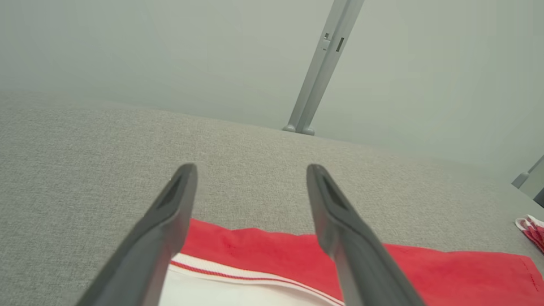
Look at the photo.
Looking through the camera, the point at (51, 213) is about 20.9 cm away.
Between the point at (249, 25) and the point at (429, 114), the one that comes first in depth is the point at (249, 25).
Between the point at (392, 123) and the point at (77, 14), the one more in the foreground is the point at (77, 14).
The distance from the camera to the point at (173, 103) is 70.3 cm.
